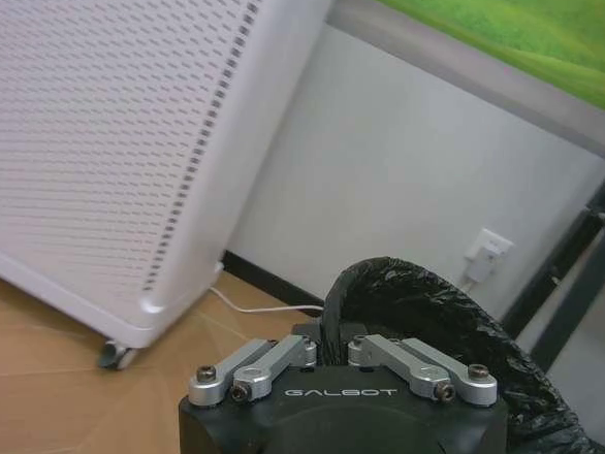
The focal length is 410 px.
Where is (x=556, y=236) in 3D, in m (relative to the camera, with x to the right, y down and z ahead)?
(0.606, 0.024, 0.959)

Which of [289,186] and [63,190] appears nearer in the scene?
[63,190]

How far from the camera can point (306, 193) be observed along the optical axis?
1057 mm

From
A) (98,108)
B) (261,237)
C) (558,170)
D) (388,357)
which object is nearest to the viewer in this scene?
(388,357)

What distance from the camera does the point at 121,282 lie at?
645 millimetres

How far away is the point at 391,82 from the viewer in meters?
0.952

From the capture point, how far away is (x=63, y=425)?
1.869 ft

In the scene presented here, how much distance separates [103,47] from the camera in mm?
558

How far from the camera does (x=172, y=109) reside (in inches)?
22.03

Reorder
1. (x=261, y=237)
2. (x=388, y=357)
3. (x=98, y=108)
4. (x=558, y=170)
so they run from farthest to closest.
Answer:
(x=261, y=237) → (x=558, y=170) → (x=98, y=108) → (x=388, y=357)

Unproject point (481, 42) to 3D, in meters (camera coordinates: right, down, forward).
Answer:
(0.393, -0.404, 0.896)

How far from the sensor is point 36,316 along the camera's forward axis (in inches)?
28.18

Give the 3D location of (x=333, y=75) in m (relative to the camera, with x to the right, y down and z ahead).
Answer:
(0.074, -0.358, 0.974)

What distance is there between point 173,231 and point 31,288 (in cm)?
28.7

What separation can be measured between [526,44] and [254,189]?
706 mm

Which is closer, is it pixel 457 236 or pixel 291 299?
pixel 457 236

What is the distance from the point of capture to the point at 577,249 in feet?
2.761

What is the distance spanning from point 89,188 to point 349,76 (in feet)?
2.069

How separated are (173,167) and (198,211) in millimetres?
75

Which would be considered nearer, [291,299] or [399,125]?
[399,125]

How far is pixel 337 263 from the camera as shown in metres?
1.084

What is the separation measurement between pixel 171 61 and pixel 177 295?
0.380 m

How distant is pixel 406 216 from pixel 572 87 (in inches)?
17.73
